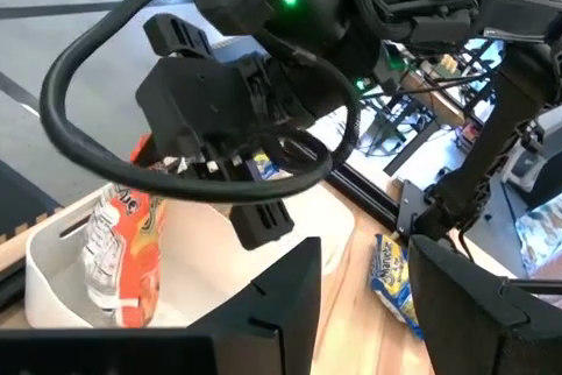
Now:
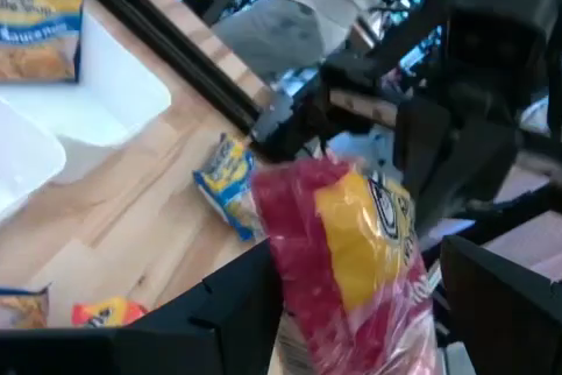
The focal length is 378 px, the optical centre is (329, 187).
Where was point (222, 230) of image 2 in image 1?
[399, 330]
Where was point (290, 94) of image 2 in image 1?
[416, 185]
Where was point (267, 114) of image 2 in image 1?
[403, 207]
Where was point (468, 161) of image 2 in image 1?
moved
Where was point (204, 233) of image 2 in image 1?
[386, 336]
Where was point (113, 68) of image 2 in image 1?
[303, 197]
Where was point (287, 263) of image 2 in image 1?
moved
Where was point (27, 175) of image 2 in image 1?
hidden
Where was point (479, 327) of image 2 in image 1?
on the gripper
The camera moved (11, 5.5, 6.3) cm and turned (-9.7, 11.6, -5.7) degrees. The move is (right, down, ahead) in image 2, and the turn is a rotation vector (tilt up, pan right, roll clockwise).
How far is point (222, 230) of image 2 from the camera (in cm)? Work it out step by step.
Match in image 1: (399, 330)
Lens distortion: small
With the camera's turn undone = (399, 330) rotated by (9.7, -11.6, 5.7) degrees = (310, 261)
Disparity in x = 310 − 222 = 88 px
Pixels from centre = 310 − 329 = -19 px
Depth = (focal length × move right − pixels from centre × move ahead) ÷ disparity = (378 × 11 − (-19) × 6.3) ÷ 88 = (4158 − (-119.7)) ÷ 88 = 4277.7 ÷ 88 = 48.6 cm
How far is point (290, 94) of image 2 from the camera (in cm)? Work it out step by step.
Match in image 1: (416, 185)
Lens distortion: small
With the camera's turn undone = (416, 185) rotated by (9.7, -11.6, 5.7) degrees = (342, 126)
Disparity in x = 342 − 290 = 52 px
Pixels from centre = 342 − 329 = 13 px
Depth = (focal length × move right − pixels from centre × move ahead) ÷ disparity = (378 × 11 − 13 × 6.3) ÷ 52 = (4158 − 81.9) ÷ 52 = 4076.1 ÷ 52 = 78.4 cm
